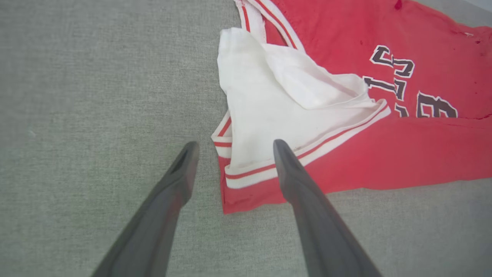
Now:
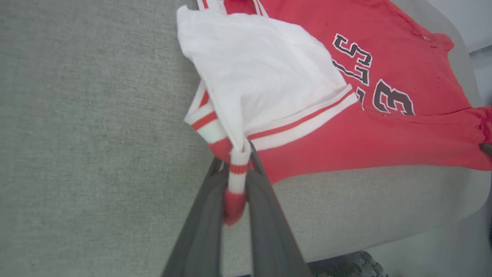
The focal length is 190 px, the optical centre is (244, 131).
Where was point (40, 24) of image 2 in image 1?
[90, 214]
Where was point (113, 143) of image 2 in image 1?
out of view
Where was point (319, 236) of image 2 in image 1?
out of view
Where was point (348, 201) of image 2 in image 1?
out of view
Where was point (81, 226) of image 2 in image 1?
out of view
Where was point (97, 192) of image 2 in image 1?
out of view
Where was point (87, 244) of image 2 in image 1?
out of view
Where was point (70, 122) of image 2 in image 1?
out of view
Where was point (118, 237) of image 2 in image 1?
out of view
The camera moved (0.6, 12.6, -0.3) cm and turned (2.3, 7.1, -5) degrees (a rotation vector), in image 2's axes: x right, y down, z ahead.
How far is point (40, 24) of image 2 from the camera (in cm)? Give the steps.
Match in image 1: (90, 214)
Lens distortion: too large to triangulate
Estimated depth ≈ 11.8 cm
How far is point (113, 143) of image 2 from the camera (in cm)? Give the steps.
Match in image 1: out of view, so can't triangulate
Estimated depth ≈ 12.8 cm
